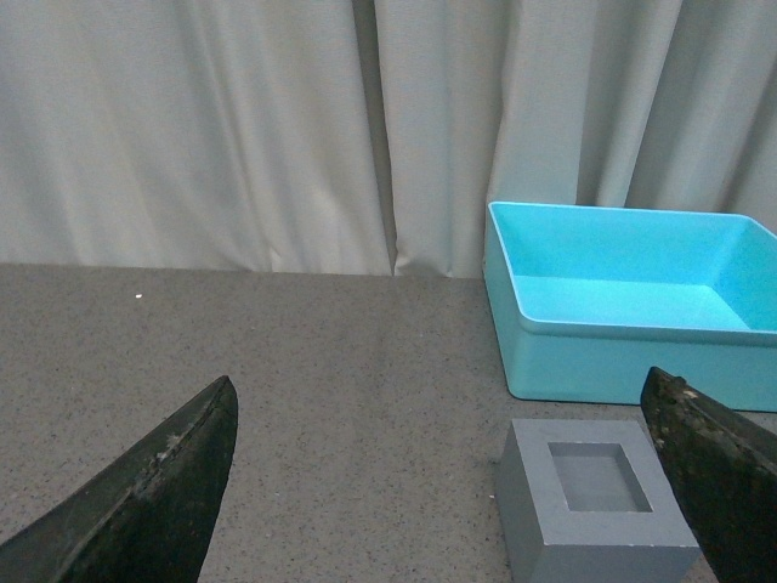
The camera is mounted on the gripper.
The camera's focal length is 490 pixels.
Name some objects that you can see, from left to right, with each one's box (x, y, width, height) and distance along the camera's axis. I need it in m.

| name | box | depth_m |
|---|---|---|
| white curtain | [0, 0, 777, 277] | 0.545 |
| light blue plastic bin | [484, 203, 293, 209] | 0.604 |
| gray square block | [495, 419, 206, 164] | 0.305 |

